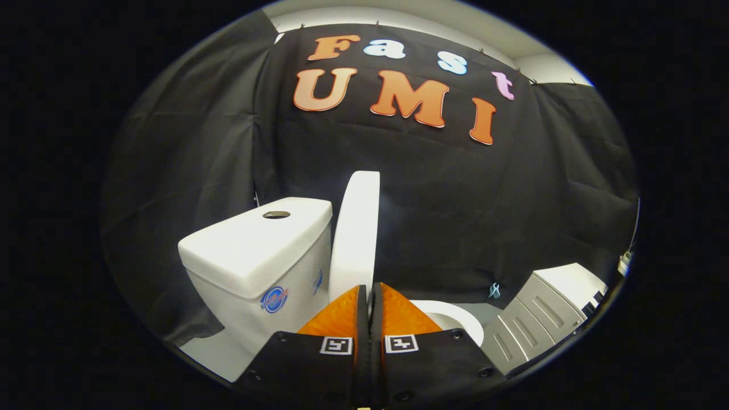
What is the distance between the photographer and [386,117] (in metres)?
0.91

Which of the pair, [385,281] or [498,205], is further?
[385,281]

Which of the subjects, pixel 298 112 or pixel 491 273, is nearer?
pixel 298 112

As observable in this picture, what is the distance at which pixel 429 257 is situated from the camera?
1.14m

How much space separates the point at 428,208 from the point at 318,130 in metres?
0.84

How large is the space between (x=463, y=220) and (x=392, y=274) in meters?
0.63

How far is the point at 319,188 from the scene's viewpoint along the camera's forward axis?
1068 mm

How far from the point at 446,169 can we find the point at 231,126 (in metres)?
1.31

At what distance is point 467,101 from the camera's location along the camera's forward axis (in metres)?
0.83

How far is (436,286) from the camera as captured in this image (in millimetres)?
1204

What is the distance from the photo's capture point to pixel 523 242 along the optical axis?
40.91 inches

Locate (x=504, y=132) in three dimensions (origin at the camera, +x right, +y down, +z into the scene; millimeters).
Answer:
(900, -573, 864)

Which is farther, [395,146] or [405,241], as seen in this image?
[405,241]

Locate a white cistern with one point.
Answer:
(256, 250)

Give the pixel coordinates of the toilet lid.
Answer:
(357, 228)

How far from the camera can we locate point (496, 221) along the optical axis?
1030 millimetres

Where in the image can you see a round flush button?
[276,214]

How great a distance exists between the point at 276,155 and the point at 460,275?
5.358ft

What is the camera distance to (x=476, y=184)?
3.212 ft

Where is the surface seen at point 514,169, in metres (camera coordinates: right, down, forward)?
(0.974, -0.295, 0.924)
